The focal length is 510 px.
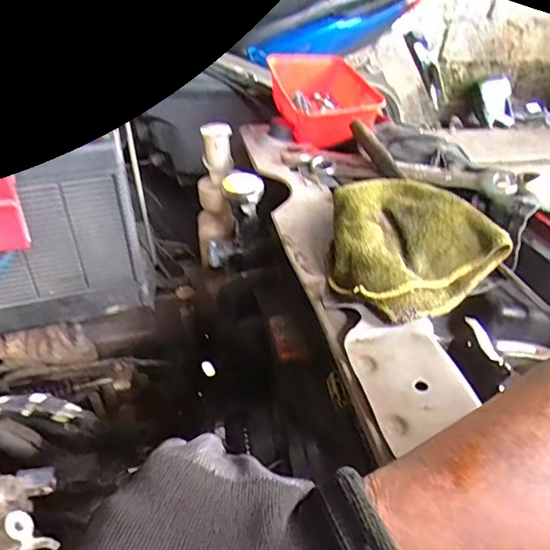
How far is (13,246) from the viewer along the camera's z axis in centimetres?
45.0

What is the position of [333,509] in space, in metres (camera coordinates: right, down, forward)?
(0.018, 0.072, 0.156)

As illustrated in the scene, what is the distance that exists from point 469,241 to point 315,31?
5.625 ft

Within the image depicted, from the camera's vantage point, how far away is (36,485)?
0.361 m

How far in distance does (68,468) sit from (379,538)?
413mm

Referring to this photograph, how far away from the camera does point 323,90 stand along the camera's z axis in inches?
28.29

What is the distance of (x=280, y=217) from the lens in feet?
1.552

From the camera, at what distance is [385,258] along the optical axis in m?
0.369

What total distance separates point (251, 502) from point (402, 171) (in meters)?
0.397

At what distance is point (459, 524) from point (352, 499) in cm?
3.2

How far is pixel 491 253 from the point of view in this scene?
0.375 metres

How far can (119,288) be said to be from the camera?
0.563 metres

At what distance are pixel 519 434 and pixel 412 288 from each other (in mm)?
185

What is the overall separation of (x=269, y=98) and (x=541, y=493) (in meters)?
0.658

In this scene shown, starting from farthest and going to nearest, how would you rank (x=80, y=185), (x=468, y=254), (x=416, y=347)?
(x=80, y=185), (x=468, y=254), (x=416, y=347)

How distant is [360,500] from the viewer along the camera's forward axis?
15.5 centimetres

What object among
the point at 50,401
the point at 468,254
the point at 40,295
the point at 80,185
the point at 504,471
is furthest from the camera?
the point at 40,295

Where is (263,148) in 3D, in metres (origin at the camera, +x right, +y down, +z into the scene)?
(-0.014, -0.153, 0.617)

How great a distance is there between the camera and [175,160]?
829 millimetres

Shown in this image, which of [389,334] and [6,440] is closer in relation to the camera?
[389,334]

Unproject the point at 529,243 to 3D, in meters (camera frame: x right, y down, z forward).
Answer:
(0.208, -0.026, 0.418)

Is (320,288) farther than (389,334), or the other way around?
(320,288)

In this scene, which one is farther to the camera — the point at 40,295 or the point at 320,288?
the point at 40,295
